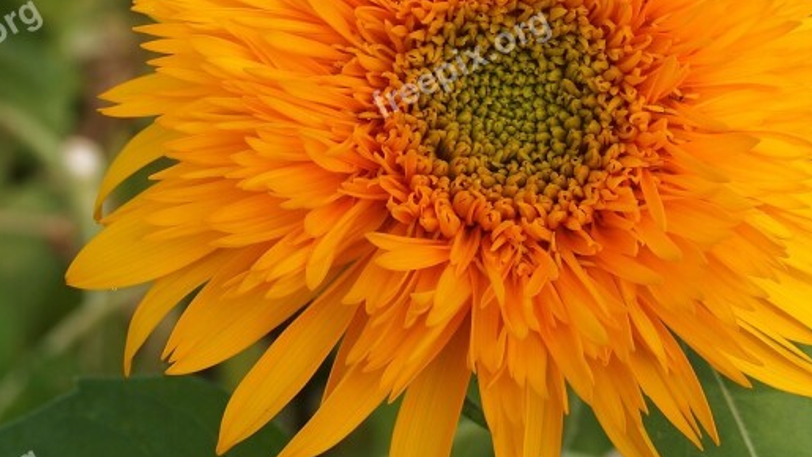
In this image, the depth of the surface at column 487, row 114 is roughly 289 millimeters.
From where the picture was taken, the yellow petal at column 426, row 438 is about 260 millimeters away.
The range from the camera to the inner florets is 289 millimeters.
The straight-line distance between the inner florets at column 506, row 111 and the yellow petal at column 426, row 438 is 56 millimeters.
